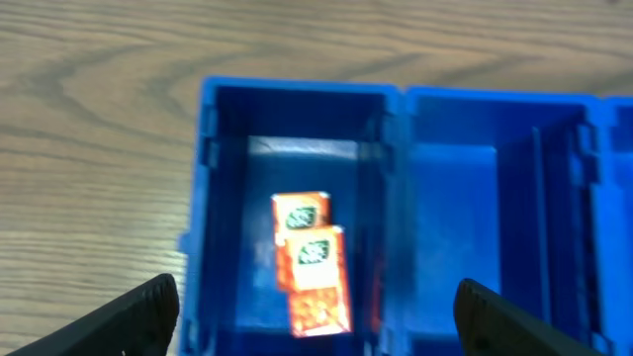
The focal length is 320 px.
To be level with the orange box at pixel column 319, row 295, the gripper must still advance 5.6 cm.
Distance from the claw tips to the blue three-compartment tray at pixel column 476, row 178 is estimated at 18.4 cm.
